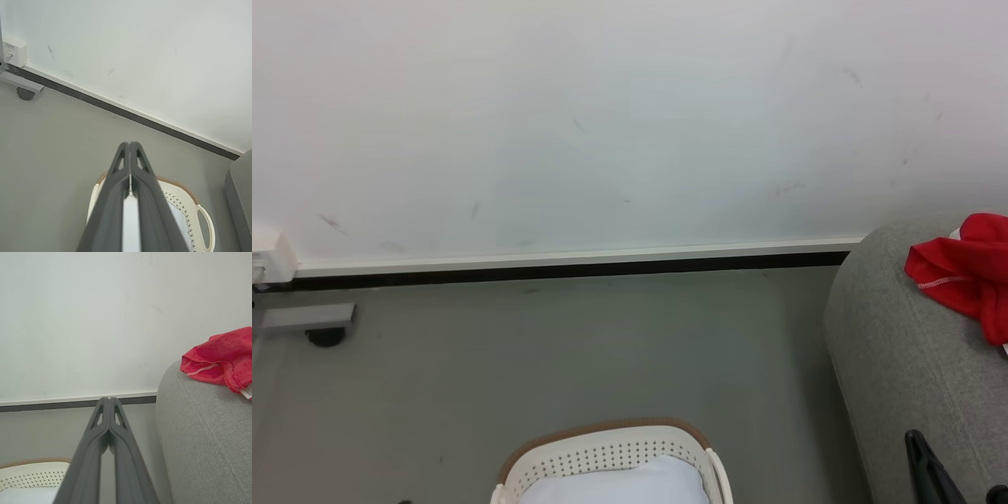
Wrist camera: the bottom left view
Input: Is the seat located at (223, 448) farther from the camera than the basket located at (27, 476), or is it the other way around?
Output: The basket is more distant.
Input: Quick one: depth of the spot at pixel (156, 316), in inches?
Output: About 26.0 inches.
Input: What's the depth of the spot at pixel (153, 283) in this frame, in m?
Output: That's 0.607 meters.
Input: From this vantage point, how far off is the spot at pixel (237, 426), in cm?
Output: 25.6 centimeters, roughly.
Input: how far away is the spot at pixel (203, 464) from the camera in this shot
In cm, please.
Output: 25.0 centimeters or so.
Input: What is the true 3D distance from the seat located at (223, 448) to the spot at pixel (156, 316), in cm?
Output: That's roughly 53.0 centimeters.
